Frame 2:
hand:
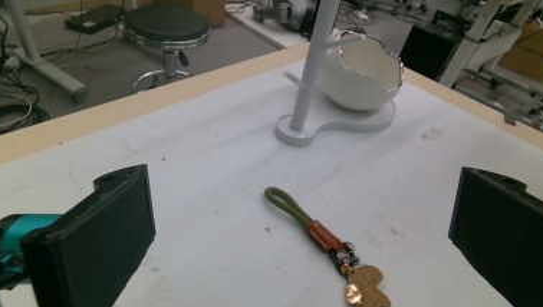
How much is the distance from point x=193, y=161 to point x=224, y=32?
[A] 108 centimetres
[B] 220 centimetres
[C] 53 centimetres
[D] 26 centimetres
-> B
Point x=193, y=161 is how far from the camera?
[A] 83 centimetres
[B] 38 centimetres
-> B
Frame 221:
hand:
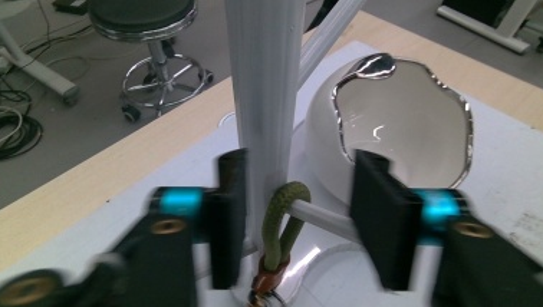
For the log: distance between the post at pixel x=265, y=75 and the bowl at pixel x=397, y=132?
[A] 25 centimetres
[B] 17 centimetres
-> A
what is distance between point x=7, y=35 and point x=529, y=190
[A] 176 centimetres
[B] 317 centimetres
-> A
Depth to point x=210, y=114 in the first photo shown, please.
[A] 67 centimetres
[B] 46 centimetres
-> B
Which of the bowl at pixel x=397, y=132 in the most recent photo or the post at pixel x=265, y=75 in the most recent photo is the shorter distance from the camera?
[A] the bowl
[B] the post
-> B
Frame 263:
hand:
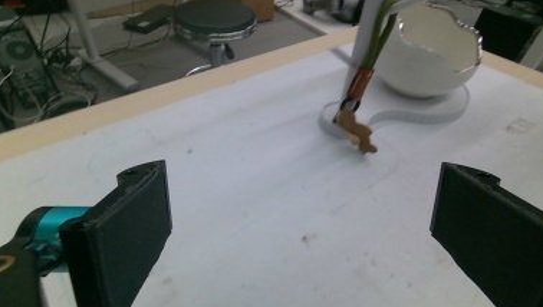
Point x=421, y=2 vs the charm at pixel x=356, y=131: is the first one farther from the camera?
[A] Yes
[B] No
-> B
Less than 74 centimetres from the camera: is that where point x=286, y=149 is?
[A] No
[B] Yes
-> B
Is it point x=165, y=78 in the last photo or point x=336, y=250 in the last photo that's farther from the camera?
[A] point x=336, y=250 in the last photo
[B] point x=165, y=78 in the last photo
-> B
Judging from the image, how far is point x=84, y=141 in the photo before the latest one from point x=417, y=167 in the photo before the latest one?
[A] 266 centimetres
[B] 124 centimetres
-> B
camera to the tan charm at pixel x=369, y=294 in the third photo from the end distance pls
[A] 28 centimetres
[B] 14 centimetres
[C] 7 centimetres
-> A
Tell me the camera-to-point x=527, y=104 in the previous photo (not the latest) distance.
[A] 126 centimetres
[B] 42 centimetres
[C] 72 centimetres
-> B
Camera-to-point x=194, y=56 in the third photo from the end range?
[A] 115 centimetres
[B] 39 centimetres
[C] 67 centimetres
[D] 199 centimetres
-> D
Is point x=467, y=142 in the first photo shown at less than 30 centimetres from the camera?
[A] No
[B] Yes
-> A
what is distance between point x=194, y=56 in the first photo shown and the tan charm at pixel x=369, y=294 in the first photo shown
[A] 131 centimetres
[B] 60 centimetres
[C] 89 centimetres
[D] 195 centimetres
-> D
